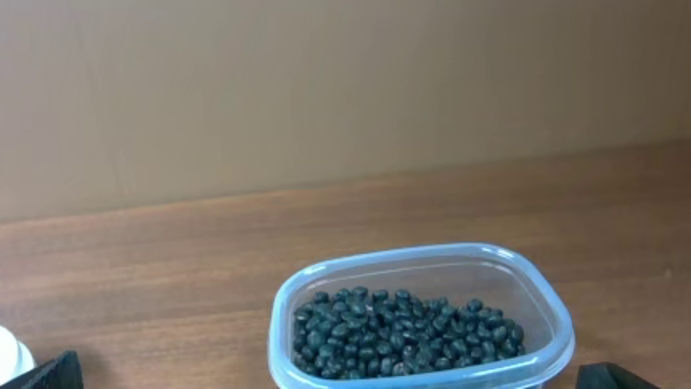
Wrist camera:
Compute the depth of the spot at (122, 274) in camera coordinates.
about 494 millimeters
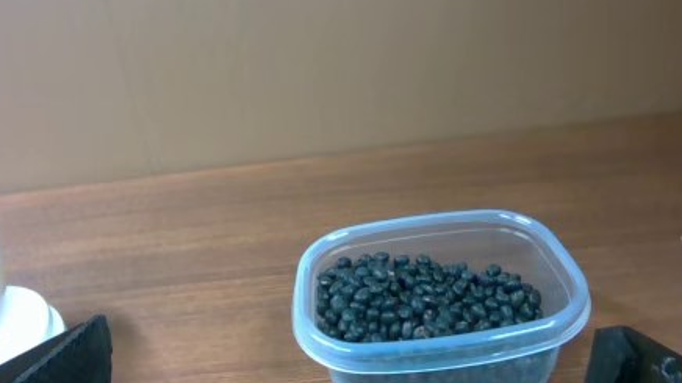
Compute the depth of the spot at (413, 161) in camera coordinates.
about 593 millimeters
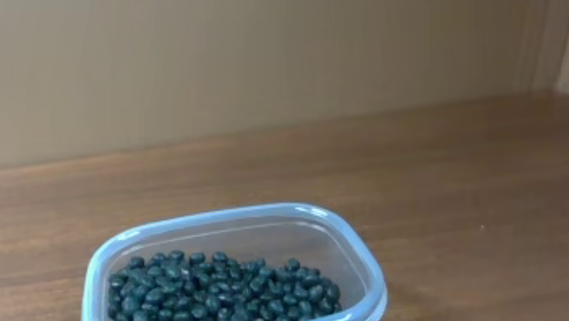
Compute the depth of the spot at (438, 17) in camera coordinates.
about 671 millimeters
